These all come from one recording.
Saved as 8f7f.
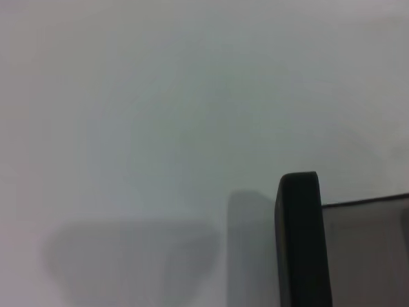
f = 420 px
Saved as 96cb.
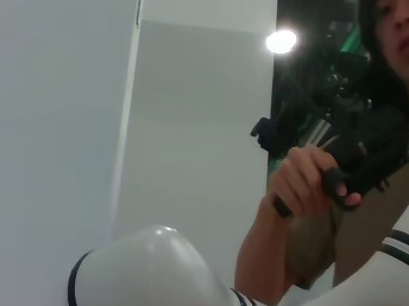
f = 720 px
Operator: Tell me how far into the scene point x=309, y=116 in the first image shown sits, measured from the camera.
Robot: Its depth is about 28.1 centimetres.
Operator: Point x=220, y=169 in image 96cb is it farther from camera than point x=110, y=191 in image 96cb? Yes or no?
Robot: yes
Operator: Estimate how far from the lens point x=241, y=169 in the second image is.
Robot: It's roughly 204.5 centimetres from the lens.
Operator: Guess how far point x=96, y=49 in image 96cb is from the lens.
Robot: Estimated at 91.4 centimetres.
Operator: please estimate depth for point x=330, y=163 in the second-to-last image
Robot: Close to 27.0 centimetres.
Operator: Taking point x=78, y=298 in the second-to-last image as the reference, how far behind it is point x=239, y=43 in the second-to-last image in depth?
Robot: Estimated 4.3 centimetres.
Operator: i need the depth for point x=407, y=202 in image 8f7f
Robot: 26.1 centimetres.
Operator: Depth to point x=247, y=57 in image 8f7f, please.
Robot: 29.4 centimetres.
